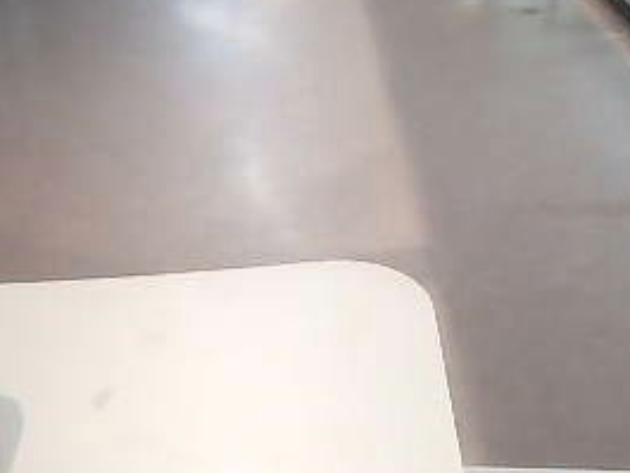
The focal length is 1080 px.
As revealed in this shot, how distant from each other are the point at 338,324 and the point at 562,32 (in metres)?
2.87

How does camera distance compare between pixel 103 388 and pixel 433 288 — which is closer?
pixel 103 388

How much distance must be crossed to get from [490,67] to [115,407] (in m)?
2.63

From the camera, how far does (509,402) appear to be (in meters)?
1.66

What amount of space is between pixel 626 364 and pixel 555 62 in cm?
145.4

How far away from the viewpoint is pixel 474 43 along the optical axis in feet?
10.45

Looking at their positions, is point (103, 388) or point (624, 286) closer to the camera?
point (103, 388)

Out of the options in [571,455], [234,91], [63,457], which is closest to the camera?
[63,457]

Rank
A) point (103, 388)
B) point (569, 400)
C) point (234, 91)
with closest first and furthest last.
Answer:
point (103, 388)
point (569, 400)
point (234, 91)

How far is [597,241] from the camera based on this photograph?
2.12m

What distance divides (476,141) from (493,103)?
25.0cm

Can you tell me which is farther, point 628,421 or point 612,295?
point 612,295

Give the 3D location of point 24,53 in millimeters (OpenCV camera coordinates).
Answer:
(-873, -554, 3208)

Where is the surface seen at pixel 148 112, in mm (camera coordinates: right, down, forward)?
(-429, -320, 2769)

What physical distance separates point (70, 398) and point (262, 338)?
10.2 cm

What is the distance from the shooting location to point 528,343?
5.919ft

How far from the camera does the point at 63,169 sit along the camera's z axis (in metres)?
2.46

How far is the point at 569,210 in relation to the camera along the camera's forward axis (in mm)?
2239

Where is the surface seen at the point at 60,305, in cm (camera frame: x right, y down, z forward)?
(-13.6, 3.7, 56.7)

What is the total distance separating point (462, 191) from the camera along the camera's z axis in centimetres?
232.3

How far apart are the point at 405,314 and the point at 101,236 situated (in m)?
1.68

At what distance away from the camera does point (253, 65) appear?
3.06m

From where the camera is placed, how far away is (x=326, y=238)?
2140 millimetres
